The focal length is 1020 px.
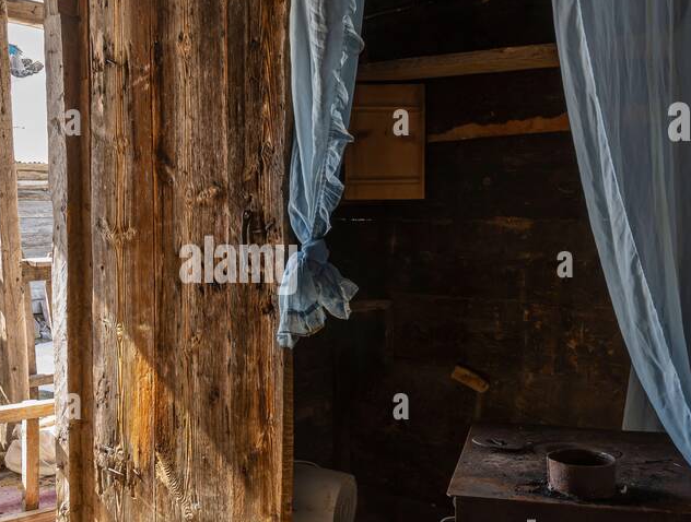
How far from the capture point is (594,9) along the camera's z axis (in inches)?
114

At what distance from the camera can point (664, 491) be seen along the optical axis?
2.83m

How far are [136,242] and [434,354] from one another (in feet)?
5.33

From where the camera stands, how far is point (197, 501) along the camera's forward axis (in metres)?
4.04

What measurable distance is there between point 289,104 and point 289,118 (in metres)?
0.05

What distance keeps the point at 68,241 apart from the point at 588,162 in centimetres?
245

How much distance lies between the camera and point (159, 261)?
13.6 ft

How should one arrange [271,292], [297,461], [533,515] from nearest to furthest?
[533,515]
[271,292]
[297,461]

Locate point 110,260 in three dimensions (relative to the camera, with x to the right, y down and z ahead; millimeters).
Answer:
(-1009, -3, 4311)

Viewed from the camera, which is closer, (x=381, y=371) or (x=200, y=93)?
(x=200, y=93)

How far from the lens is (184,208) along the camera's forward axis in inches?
159

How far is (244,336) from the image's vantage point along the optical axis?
3881 mm

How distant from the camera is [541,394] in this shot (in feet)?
15.3

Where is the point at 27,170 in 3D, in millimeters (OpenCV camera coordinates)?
(-2628, -749, 8259)

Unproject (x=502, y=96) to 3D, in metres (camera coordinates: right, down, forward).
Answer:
(0.69, -0.73, 4.71)

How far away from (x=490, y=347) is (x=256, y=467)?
4.73ft

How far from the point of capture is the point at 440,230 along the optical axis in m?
4.98

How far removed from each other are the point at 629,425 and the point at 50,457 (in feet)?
12.5

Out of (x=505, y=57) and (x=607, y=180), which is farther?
(x=505, y=57)

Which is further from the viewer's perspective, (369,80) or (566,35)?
(369,80)

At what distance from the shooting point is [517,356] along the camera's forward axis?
15.5 ft

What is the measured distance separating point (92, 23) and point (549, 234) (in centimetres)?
220

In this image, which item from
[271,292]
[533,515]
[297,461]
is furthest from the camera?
[297,461]
